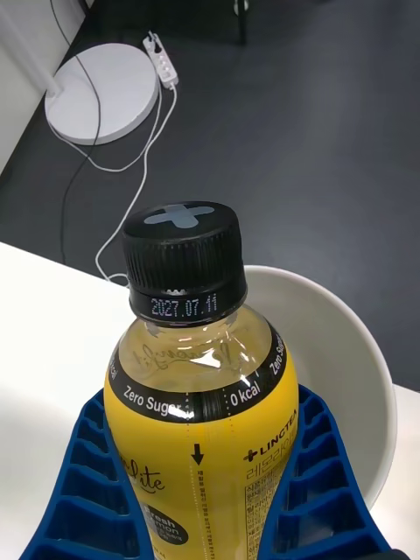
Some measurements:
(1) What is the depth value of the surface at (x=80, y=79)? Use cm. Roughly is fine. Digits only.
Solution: 168
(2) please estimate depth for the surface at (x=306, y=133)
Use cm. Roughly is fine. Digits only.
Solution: 140
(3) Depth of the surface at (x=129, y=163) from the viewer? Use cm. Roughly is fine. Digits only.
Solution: 152
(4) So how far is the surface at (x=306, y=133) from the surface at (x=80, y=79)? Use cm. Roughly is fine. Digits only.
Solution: 114
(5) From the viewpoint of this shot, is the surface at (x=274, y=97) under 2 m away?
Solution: yes
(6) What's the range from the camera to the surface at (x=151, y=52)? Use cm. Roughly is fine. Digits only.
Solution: 166
